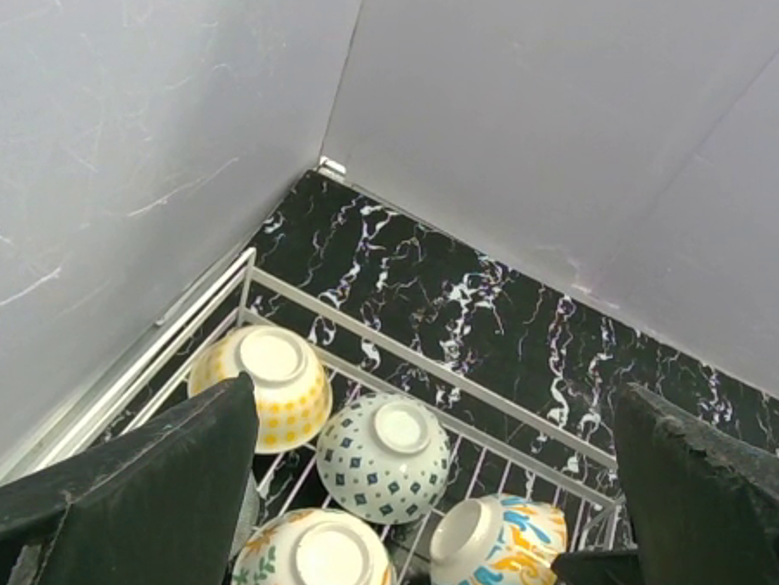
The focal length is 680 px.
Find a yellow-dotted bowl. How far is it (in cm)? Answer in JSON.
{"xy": [286, 371], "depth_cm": 54.6}
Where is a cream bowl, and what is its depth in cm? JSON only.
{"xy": [312, 580], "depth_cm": 44.5}
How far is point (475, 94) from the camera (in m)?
0.79
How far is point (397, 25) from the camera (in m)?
0.76
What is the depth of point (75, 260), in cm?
49.3
